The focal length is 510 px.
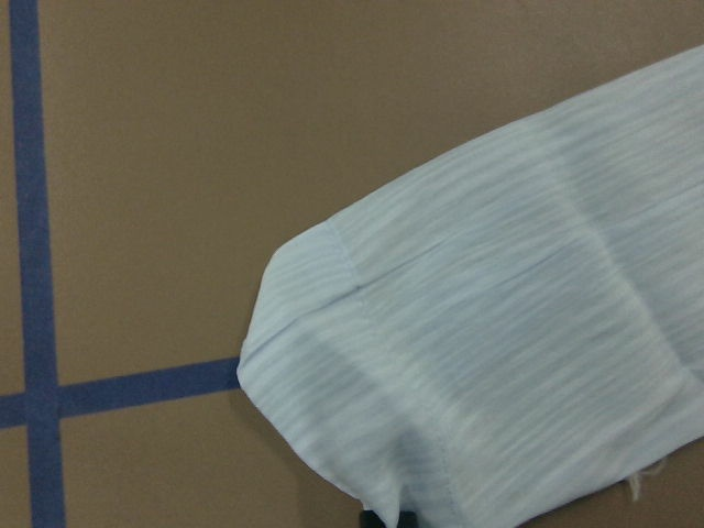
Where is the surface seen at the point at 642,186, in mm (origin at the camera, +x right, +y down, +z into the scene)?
(105, -29, 184)

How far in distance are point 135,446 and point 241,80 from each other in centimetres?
12.8

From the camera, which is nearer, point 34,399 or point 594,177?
point 34,399

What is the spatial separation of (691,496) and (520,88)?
151 millimetres

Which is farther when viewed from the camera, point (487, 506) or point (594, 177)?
point (594, 177)

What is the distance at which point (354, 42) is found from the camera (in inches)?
7.44

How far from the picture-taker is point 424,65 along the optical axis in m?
0.19

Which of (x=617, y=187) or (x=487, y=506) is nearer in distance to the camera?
(x=487, y=506)

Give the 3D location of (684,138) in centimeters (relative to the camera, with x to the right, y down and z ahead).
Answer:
(12.3, -4.8, 18.9)

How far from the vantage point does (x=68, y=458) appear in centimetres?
15.6

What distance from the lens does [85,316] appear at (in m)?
0.17

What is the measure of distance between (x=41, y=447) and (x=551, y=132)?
0.656ft

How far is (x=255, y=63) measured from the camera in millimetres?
185

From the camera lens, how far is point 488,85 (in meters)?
0.19

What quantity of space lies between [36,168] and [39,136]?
1.2cm

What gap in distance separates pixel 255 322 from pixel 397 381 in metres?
0.05

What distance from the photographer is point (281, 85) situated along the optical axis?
184 millimetres

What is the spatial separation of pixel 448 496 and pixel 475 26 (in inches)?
6.55

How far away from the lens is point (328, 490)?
15.9 cm

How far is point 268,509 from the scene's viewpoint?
0.16 m

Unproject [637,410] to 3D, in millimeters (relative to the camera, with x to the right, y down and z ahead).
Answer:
(94, 47, 168)
